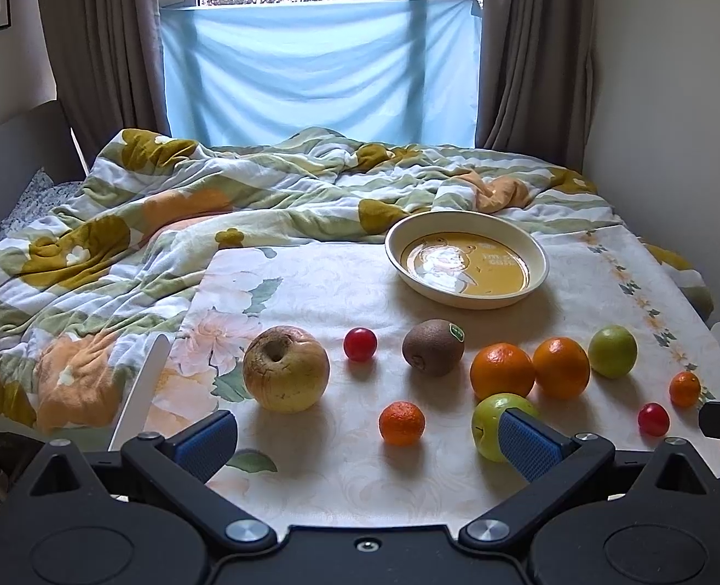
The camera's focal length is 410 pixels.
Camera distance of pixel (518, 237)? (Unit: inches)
19.8 in
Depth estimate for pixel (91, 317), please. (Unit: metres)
0.713 m
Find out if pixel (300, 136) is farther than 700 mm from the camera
yep
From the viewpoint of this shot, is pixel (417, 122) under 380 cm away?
yep
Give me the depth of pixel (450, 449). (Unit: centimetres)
29.7 cm
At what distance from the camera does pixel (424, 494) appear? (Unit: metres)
0.266 m
